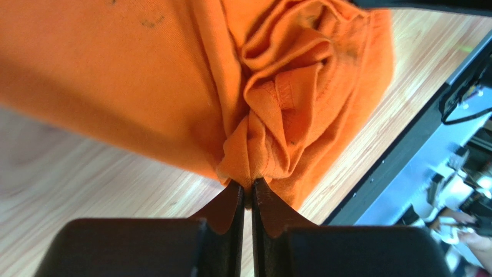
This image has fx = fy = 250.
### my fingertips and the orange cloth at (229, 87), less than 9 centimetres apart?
Yes.

